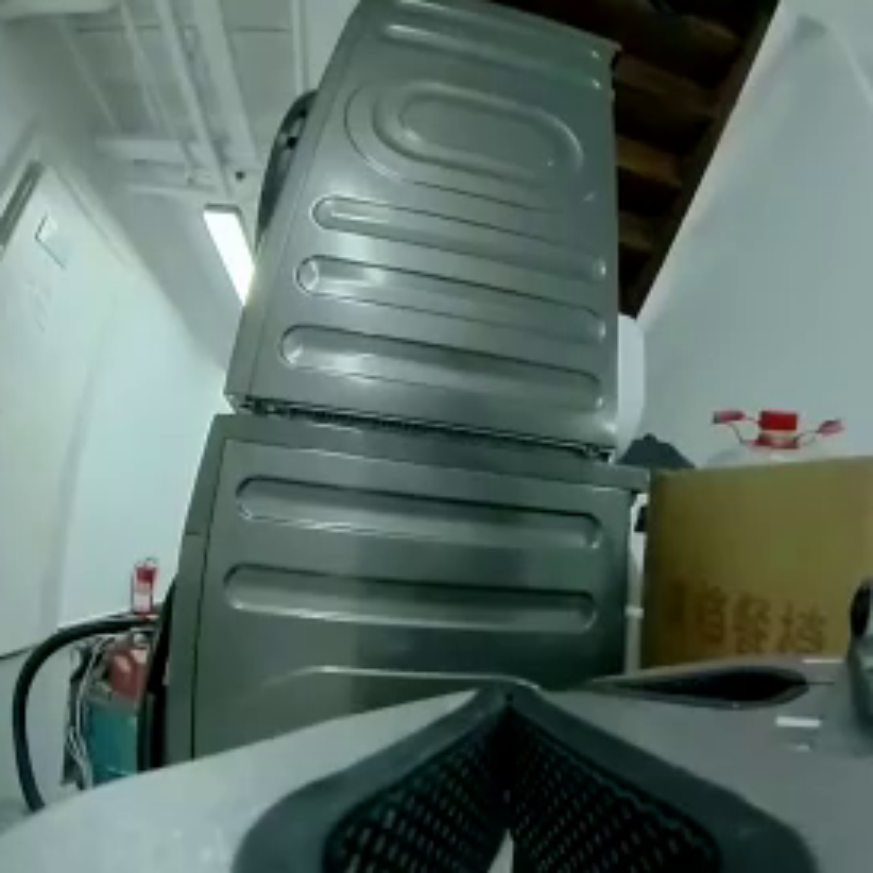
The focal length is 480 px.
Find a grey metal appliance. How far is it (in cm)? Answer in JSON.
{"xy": [409, 520], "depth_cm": 50.1}
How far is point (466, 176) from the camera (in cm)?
58.6
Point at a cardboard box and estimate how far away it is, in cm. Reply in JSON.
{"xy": [756, 552], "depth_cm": 60.6}
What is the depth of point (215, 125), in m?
1.592
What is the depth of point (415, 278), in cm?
54.5
